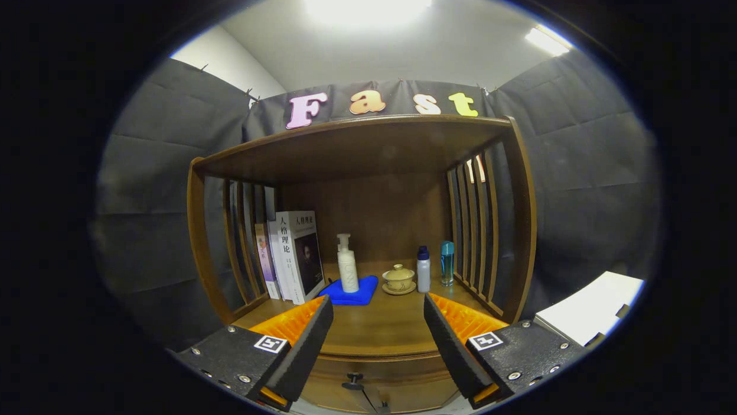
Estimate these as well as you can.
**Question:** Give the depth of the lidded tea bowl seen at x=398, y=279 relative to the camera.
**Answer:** 41.9 centimetres.

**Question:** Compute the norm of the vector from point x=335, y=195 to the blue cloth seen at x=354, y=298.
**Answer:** 33.3 centimetres.

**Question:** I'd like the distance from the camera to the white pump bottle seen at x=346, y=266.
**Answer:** 45.2 centimetres.

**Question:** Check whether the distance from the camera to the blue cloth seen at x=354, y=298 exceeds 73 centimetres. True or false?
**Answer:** False.

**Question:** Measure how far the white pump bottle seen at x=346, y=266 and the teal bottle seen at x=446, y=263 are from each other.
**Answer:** 24.9 centimetres.

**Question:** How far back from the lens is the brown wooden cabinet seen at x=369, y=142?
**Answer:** 28.4 centimetres.

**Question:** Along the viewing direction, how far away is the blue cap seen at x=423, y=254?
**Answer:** 42.8 centimetres.

